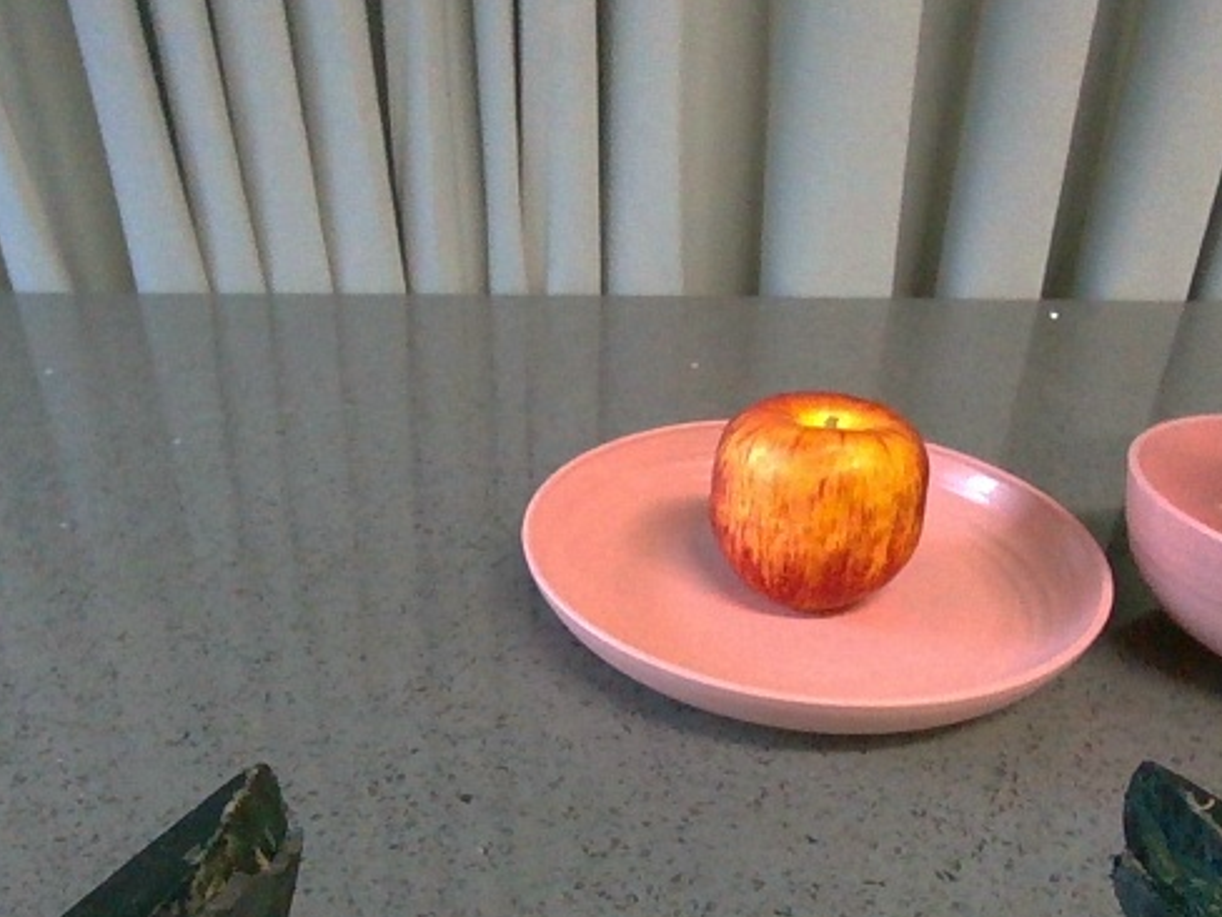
Holding the camera still, in which sideways direction must the round red-and-yellow apple be moved to be centred in the image?
Left
Based on the image, is the round red-and-yellow apple less than 140 mm across? Reply YES or NO.
YES
To be horizontally centred in the wrist-camera photo, does the plate seen at (x=995, y=605) need to move right or left?
Left
